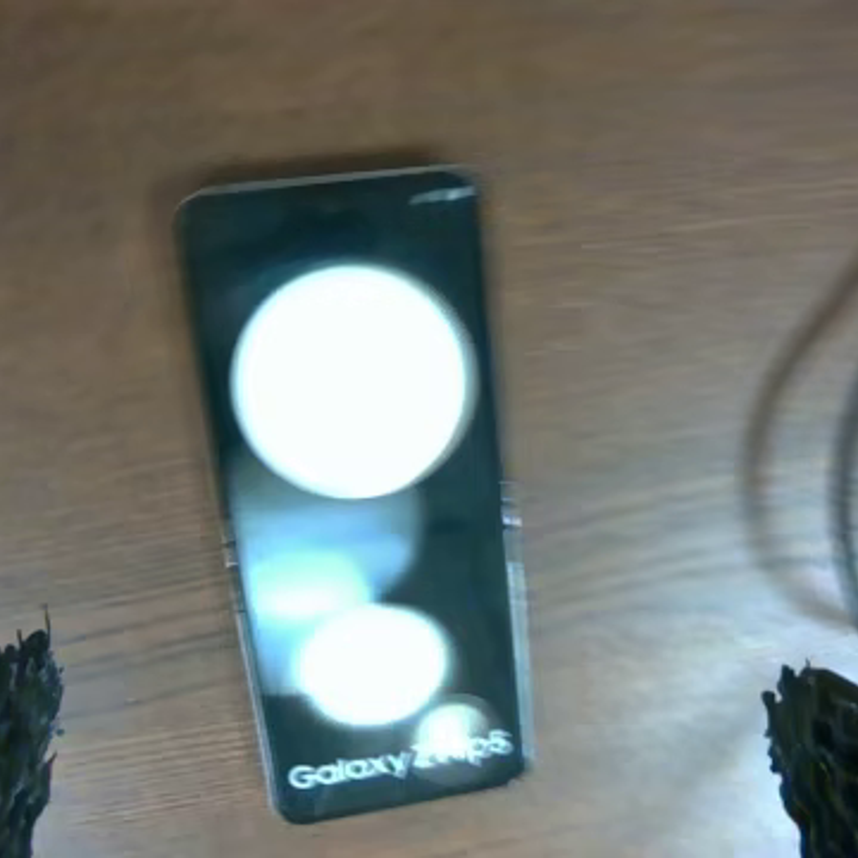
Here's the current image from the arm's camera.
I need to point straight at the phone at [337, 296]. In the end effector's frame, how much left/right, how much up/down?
0.021m to the left; 0.021m up

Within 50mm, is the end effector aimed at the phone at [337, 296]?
yes

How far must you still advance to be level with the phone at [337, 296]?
roughly 0.104m

